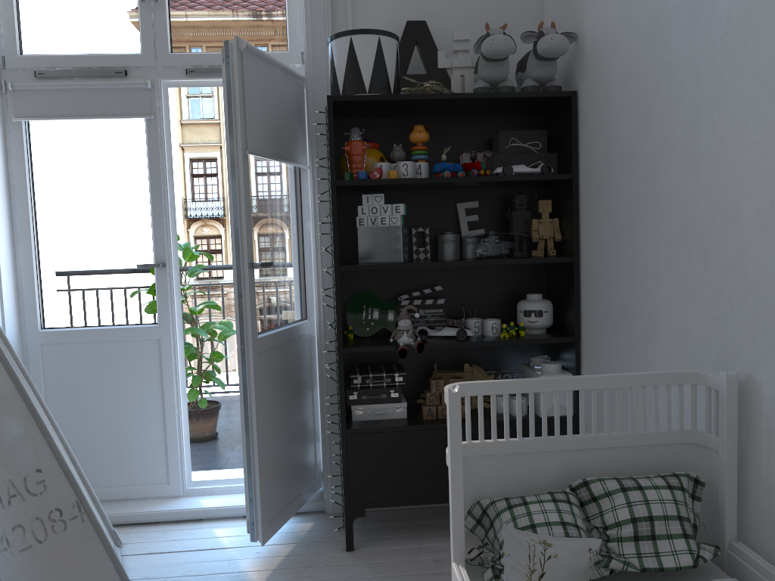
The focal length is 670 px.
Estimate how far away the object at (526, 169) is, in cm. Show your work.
Edges: (493, 171), (552, 168)
Real size ≈ 22.0 cm
Size in pixels = √((552 - 493)² + (171 - 168)²) = 59 px
Distance = focal length · real size / size in pixels = 670 · 22.0 / 59 = 249.8 cm
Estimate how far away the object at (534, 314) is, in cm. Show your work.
Edges: (534, 293), (534, 334)
Real size ≈ 16.3 cm
Size in pixels = 334 - 293 = 41 px
Distance = focal length · real size / size in pixels = 670 · 16.3 / 41 = 266.4 cm
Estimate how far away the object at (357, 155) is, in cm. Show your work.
Edges: (360, 131), (352, 176)
Real size ≈ 17.1 cm
Size in pixels = √((360 - 352)² + (176 - 131)²) = 46 px
Distance = focal length · real size / size in pixels = 670 · 17.1 / 46 = 249.1 cm
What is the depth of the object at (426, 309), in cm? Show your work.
Edges: (397, 307), (445, 307)
Real size ≈ 19.5 cm
Size in pixels = 445 - 397 = 48 px
Distance = focal length · real size / size in pixels = 670 · 19.5 / 48 = 272.2 cm
